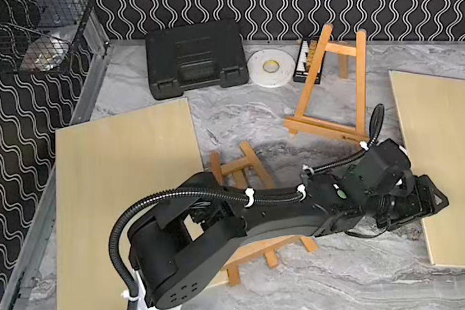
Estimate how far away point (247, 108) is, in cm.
110.1
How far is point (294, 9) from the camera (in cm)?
118.7
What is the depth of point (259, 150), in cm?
102.7
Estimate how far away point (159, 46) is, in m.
1.17
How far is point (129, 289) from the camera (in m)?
0.53
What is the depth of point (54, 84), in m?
1.06
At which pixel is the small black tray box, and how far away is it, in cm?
(300, 64), 116.1 cm
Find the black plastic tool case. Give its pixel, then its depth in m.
(182, 59), 1.134 m
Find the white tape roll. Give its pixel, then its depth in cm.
(268, 68), 116.9 cm
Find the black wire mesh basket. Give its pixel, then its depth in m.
(29, 8), 0.958 m
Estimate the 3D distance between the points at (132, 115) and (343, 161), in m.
0.60
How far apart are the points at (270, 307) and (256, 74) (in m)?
0.53
